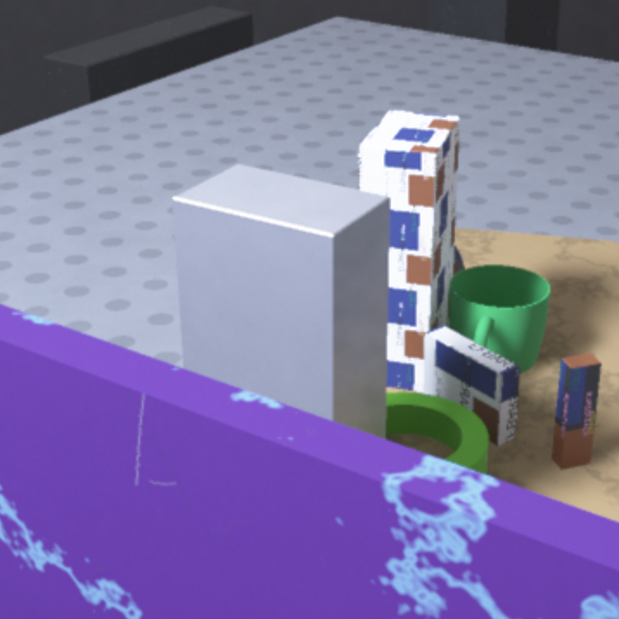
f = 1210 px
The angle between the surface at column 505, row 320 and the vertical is 1 deg.
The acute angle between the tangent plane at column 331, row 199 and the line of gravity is 90 deg.
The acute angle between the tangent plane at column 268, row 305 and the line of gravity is 0 deg.
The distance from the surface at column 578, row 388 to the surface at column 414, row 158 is 191 millimeters.
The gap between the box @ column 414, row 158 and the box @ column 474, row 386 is 7 millimeters.
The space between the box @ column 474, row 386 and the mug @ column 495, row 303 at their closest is 14 millimeters.
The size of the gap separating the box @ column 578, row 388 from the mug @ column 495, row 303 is 89 millimeters.
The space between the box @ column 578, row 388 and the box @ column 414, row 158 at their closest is 119 millimeters.
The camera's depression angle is 27 deg.
